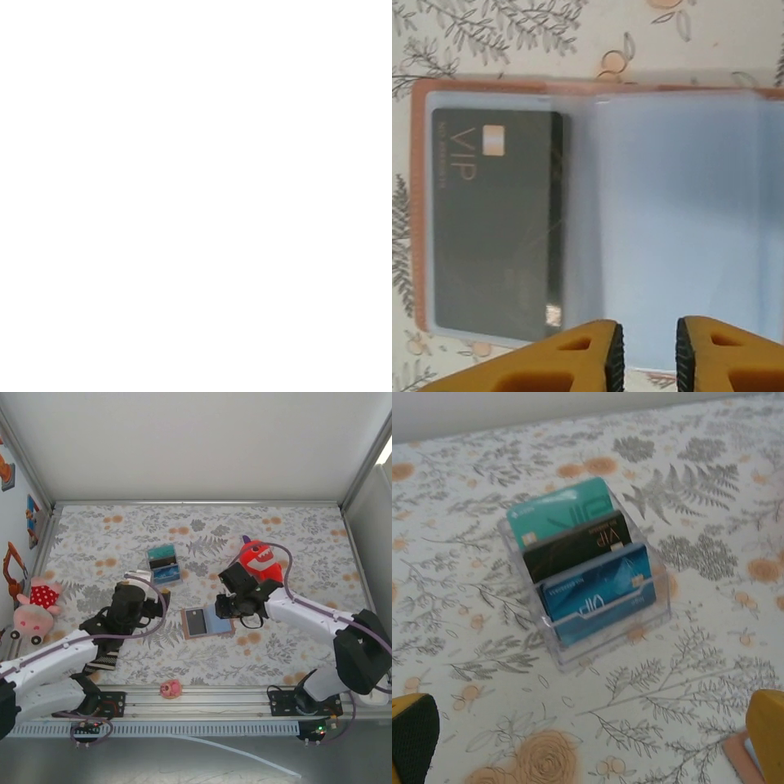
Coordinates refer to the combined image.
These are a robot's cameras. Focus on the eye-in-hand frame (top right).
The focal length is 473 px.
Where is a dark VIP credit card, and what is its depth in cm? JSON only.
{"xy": [497, 225], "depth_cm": 17.7}
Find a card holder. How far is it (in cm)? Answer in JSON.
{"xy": [623, 231], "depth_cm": 16.6}
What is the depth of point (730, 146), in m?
0.15
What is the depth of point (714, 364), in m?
0.07
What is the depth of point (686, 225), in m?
0.16
